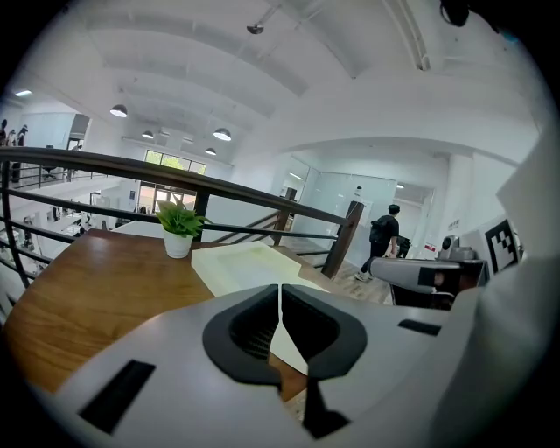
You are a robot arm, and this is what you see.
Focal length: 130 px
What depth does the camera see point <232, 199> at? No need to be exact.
Roughly 64 cm.
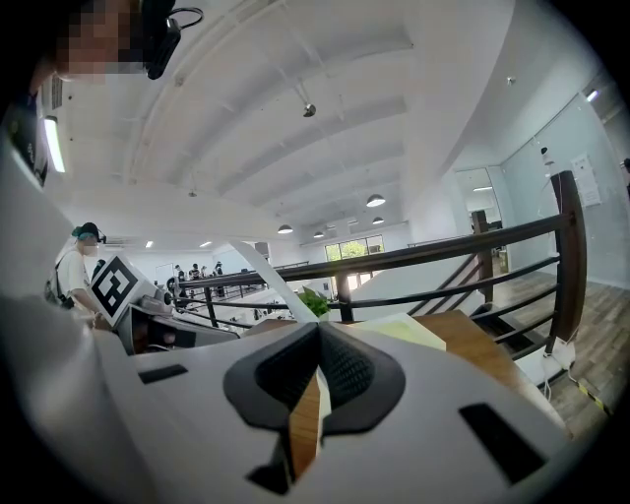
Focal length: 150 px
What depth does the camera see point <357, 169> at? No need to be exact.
Roughly 401 cm.
